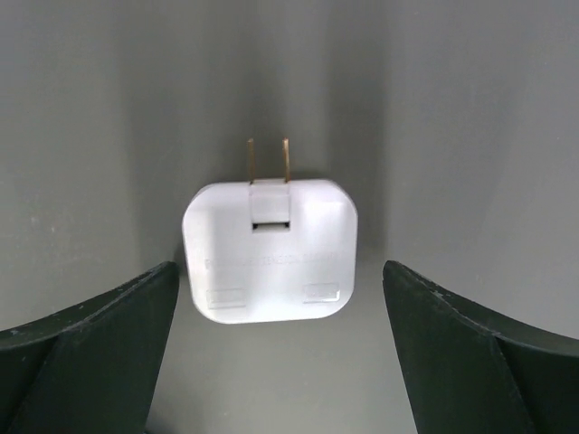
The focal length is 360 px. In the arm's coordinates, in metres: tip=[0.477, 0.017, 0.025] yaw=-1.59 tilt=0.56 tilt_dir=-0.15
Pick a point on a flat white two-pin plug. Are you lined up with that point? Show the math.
Flat white two-pin plug: pixel (270, 251)
Going straight down, the gripper lands at: (280, 268)
Offset right in the picture ~ -0.004 m
Offset up in the picture ~ 0.013 m
Picture right, in the arm's axes = (cos(yaw), sin(yaw)) = (cos(-1.59), sin(-1.59)) = (-0.019, -1.000)
Picture up, in the arm's axes = (-sin(yaw), cos(yaw)) = (1.000, -0.019)
Move = offset right * picture right + offset up * picture up = -0.004 * (-0.019, -1.000) + 0.013 * (1.000, -0.019) = (0.013, 0.004) m
Target = tip + move = (0.477, 0.017) + (0.013, 0.004) = (0.490, 0.021) m
Length of the move = sqrt(0.013**2 + 0.004**2) = 0.014 m
Lined up (within 0.02 m)? 0.014 < 0.02, so yes
